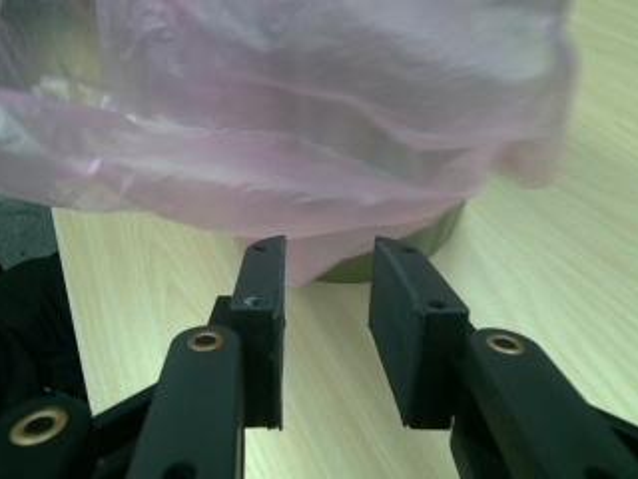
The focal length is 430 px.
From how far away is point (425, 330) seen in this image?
75 mm

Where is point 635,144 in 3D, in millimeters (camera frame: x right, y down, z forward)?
(230, -69, 334)

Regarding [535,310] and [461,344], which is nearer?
[461,344]

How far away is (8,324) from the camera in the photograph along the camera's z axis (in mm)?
388

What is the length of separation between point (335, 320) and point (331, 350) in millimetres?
19

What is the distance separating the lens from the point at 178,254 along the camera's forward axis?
0.309 m

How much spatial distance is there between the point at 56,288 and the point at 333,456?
33.8 centimetres

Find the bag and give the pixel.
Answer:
(264, 120)

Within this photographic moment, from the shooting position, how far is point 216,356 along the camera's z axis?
65 millimetres

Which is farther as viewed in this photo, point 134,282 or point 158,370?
point 134,282

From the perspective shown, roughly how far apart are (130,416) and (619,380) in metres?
0.260

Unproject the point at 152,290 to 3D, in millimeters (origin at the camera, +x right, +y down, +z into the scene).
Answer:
(-116, 35, 292)

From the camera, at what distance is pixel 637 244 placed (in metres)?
0.285

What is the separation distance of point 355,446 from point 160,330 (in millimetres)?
140

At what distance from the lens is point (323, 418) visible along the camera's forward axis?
236 mm

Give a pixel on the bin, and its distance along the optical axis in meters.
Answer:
(437, 232), 0.274 meters

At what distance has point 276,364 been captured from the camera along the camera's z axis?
0.076 meters

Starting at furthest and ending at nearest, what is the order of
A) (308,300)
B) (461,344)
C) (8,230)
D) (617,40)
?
(8,230) > (617,40) > (308,300) > (461,344)

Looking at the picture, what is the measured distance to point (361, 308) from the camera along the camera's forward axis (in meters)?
0.274
